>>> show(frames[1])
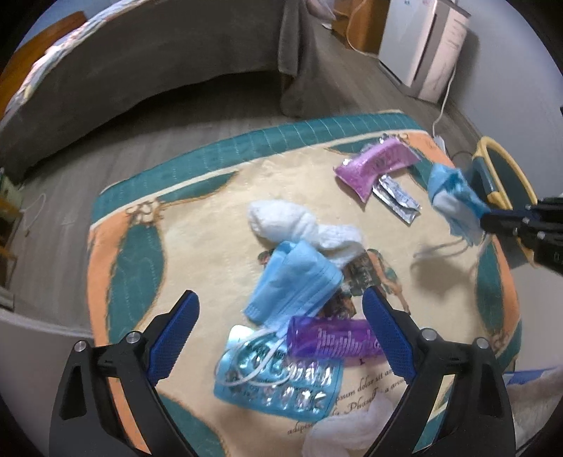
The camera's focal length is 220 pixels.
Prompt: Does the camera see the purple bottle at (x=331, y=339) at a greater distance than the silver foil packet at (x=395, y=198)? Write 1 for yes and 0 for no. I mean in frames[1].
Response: 0

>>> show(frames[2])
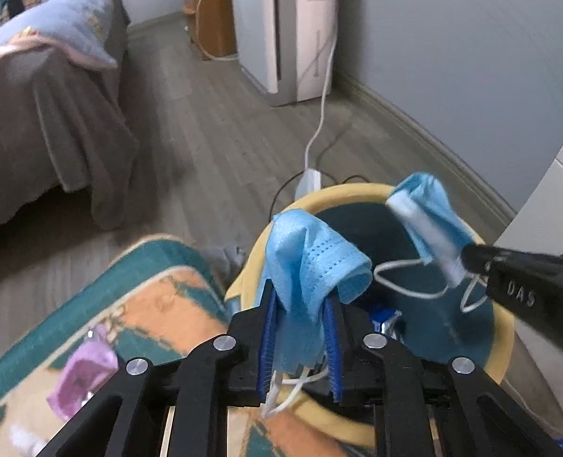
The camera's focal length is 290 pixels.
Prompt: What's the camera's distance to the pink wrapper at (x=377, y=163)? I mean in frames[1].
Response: 21.2 cm

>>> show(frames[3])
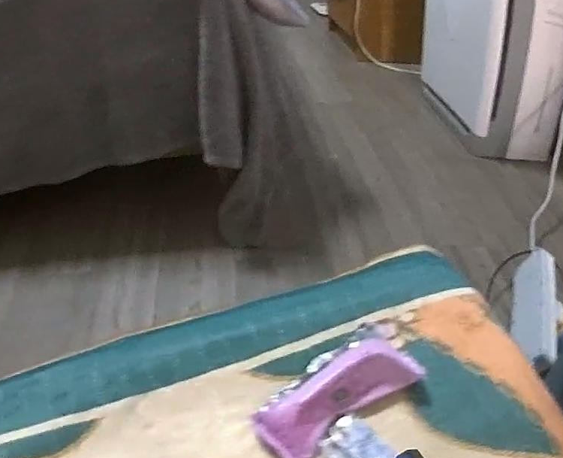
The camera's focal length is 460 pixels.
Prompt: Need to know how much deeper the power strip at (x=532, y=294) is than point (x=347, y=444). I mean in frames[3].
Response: 36.1 cm

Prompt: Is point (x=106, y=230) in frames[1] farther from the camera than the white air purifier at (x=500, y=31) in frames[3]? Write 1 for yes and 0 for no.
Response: 0

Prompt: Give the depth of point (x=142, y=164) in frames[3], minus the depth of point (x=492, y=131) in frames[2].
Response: 48.9 cm

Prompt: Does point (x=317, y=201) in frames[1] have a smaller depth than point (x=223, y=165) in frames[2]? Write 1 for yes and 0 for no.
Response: 1

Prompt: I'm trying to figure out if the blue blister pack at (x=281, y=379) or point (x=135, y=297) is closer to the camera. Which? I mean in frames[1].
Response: The blue blister pack at (x=281, y=379)

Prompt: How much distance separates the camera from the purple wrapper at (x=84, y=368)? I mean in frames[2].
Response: 20.1 cm

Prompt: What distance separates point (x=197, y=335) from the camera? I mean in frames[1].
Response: 15.9 cm

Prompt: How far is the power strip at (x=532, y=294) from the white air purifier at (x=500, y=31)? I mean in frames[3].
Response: 56.9 cm

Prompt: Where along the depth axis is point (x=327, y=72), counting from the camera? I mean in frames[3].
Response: 142.3 cm

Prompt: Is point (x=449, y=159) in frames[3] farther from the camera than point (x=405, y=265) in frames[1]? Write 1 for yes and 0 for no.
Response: 1

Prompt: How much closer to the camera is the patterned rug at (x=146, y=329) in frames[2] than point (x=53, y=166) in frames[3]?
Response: 43.4 cm

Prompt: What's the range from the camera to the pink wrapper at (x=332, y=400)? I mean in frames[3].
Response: 26.9 cm

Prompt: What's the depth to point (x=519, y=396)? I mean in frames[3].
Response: 28.0 cm

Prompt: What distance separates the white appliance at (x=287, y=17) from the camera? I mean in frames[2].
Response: 67.3 cm

